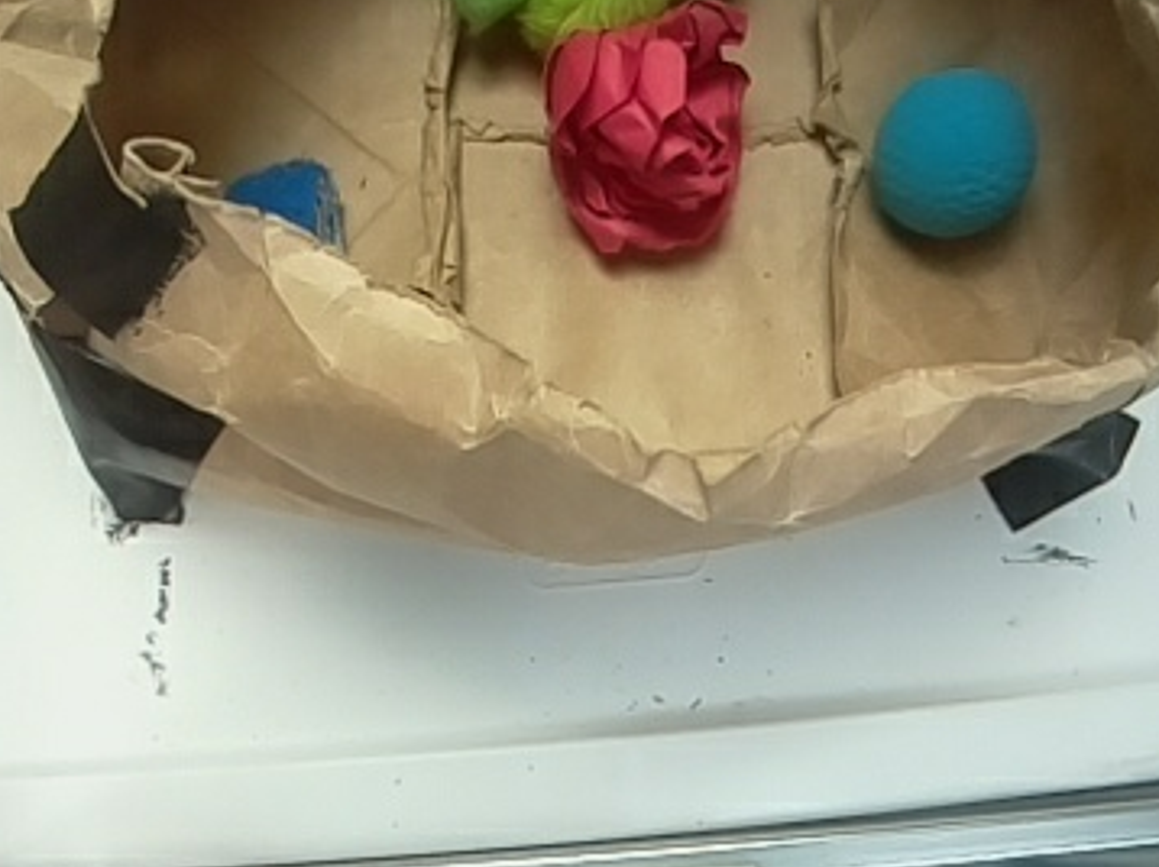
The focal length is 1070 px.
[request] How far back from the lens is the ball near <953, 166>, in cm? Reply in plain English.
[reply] Looking through the camera, the ball near <953, 166> is about 25.7 centimetres away.
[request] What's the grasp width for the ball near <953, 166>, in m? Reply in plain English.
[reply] The breadth of the ball near <953, 166> is about 0.038 metres.
